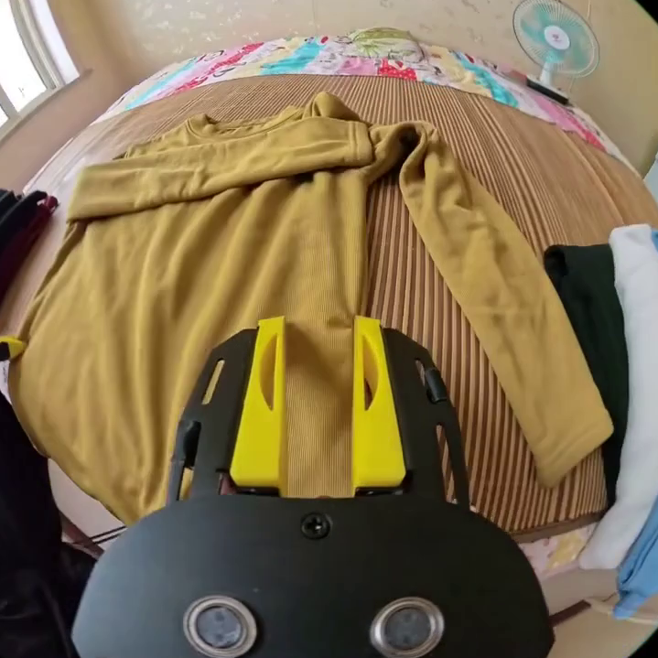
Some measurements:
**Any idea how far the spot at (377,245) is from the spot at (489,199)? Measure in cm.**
approximately 18.2 centimeters

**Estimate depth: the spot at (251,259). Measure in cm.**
approximately 24.6 centimeters

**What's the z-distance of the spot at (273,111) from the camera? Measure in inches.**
approximately 16.7 inches

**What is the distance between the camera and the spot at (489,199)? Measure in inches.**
approximately 10.9 inches

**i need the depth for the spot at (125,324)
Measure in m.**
approximately 0.214 meters

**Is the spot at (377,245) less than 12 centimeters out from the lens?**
nope

